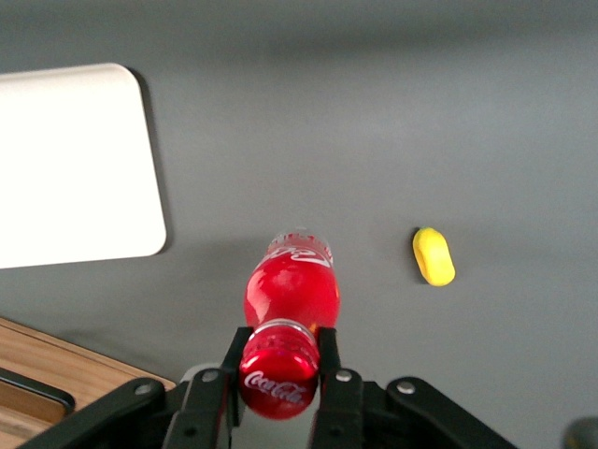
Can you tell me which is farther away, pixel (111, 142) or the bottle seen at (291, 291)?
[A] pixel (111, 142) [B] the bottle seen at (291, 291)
A
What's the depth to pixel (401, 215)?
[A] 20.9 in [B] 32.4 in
A
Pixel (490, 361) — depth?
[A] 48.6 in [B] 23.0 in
B
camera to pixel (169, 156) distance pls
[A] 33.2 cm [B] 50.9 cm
B
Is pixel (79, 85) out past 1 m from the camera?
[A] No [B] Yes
A
